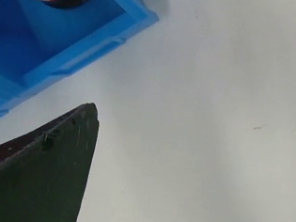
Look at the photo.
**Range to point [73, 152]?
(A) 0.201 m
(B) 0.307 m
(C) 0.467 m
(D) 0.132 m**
D

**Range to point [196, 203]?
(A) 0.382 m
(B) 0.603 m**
A

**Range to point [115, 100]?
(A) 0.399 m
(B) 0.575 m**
A

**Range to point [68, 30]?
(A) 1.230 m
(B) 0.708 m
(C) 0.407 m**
C

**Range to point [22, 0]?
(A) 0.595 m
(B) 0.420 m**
B

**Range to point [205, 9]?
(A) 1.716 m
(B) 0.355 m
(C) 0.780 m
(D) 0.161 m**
B

